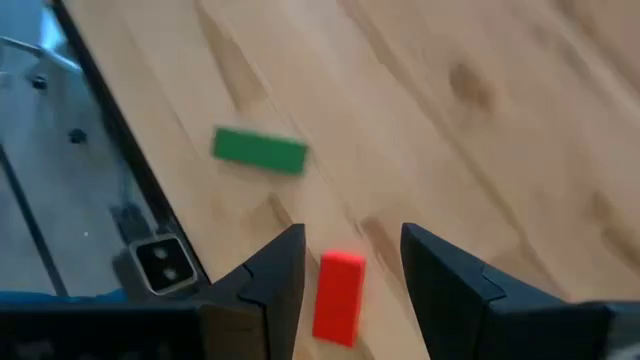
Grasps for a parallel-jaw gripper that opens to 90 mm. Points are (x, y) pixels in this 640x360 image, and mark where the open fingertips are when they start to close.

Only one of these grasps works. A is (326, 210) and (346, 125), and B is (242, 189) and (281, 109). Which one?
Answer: B

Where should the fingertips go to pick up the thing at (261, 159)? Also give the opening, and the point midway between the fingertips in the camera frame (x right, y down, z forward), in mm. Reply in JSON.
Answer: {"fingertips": [[258, 179], [268, 121]], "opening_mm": 46, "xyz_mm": [-50, -24, 255]}

